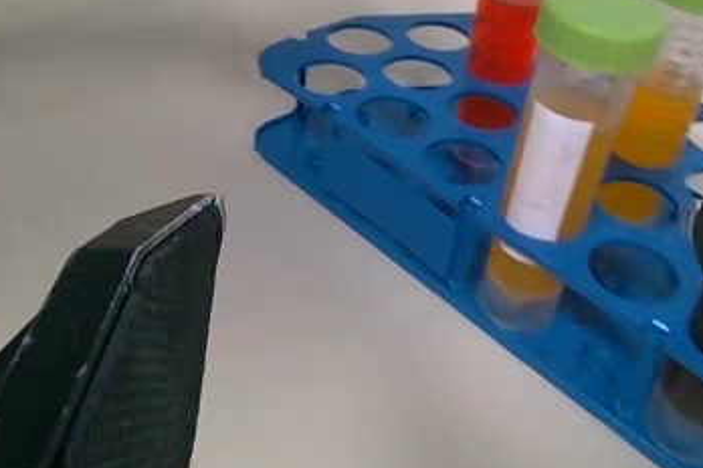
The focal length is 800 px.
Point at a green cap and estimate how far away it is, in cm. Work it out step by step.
Location: (603, 27)
Edge pixels: (543, 11), (659, 45)
Size in the image = √((659 − 543)² + (45 − 11)²) = 121 px
Physical size ≈ 3.3 cm
Distance from the camera = focal length × physical size / size in the image = 800 × 3.3 / 121 = 21.8 cm
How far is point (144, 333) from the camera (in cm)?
7.3
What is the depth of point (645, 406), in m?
0.25
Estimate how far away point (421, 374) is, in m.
0.27
